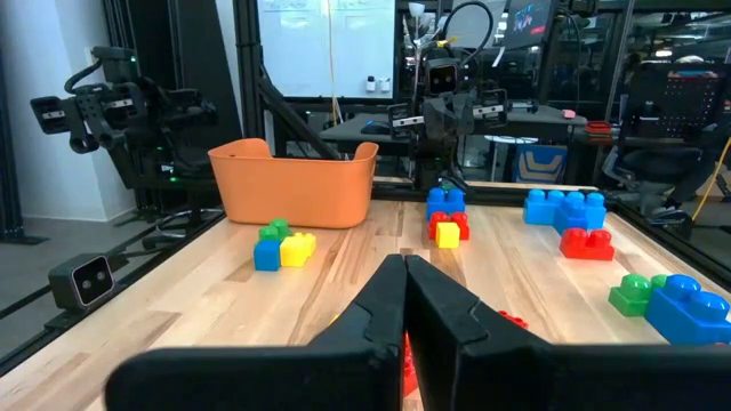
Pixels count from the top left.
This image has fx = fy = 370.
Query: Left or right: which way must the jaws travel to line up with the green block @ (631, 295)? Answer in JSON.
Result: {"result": "right"}
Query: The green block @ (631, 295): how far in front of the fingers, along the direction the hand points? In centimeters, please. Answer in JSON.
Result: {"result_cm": 24.7}
